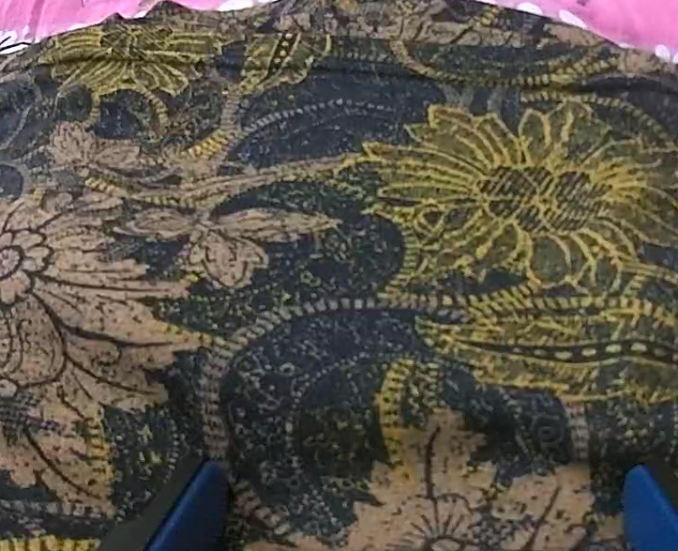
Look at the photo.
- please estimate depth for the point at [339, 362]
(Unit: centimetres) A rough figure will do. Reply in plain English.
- From the lens, the point at [339, 362] is about 12 centimetres away.
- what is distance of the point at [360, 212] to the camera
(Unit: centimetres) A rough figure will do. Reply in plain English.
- Looking through the camera, the point at [360, 212] is about 16 centimetres away.
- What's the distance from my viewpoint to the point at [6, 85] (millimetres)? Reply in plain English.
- The distance from the camera to the point at [6, 85] is 246 millimetres.
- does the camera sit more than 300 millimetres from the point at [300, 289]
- no
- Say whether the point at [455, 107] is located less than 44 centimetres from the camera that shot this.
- yes
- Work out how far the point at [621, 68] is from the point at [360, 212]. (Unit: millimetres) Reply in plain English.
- distance from the point at [621, 68] to the point at [360, 212] is roughly 110 millimetres
